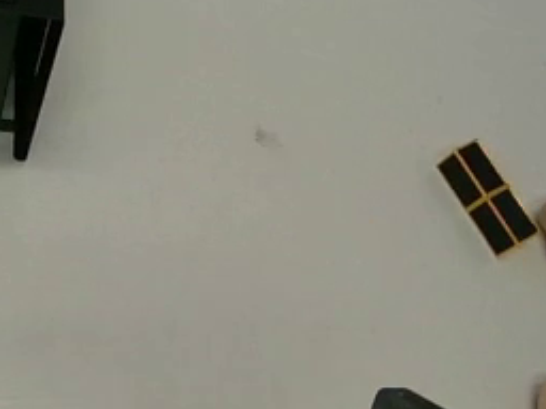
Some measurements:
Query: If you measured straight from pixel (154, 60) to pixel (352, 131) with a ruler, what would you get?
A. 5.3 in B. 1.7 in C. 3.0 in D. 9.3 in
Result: A.
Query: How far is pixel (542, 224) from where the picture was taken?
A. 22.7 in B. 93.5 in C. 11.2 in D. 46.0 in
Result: A.
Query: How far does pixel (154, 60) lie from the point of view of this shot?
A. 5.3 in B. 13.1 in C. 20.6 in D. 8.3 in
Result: C.
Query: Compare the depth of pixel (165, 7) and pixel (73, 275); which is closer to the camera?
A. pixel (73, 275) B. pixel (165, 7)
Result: A.
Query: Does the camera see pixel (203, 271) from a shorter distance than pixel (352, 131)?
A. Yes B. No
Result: A.
